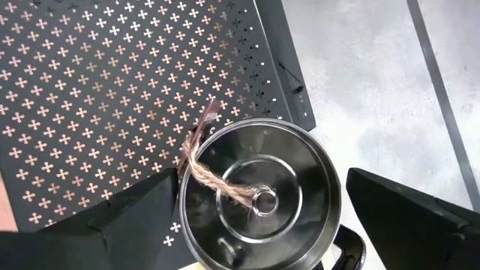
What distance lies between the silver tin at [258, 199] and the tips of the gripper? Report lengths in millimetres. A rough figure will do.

14mm

